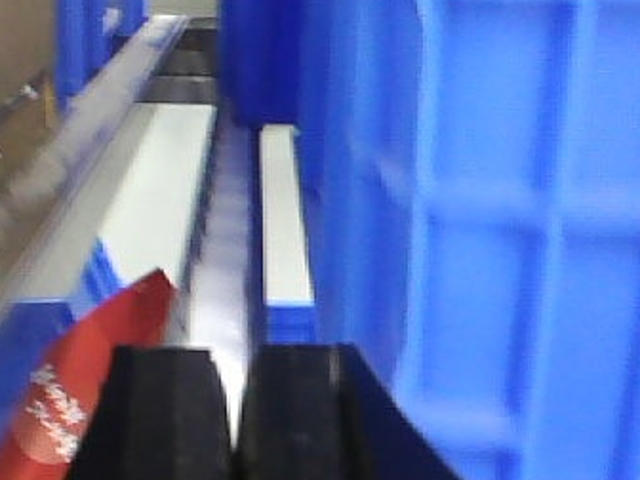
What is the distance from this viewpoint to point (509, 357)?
0.795 feet

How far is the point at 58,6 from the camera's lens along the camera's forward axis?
63.6 centimetres

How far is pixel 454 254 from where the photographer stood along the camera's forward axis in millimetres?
231

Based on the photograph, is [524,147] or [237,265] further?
[237,265]

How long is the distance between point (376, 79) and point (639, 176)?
69 millimetres

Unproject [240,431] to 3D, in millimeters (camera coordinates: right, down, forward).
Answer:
(-8, 19, 93)

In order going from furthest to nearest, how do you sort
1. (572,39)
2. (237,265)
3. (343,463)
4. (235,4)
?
(235,4)
(237,265)
(572,39)
(343,463)

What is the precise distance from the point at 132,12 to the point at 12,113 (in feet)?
1.435

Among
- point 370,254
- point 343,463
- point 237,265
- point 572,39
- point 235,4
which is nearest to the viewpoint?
point 343,463

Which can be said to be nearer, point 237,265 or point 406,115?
point 406,115

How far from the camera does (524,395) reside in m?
0.240

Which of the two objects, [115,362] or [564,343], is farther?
[564,343]

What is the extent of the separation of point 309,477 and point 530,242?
15.3 cm

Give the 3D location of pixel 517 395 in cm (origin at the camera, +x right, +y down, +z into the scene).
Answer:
(4.8, 3.8, 24.2)

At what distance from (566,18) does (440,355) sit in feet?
0.286

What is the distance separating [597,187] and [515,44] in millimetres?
39

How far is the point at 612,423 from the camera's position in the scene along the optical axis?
9.80 inches

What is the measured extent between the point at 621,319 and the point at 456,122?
6.4 cm

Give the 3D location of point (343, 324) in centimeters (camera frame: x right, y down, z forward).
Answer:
(0.7, 2.7, 30.5)

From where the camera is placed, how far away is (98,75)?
2.310 ft

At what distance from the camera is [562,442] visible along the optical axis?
0.821 ft

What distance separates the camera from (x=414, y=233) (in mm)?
222

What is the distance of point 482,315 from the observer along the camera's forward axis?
0.238 m
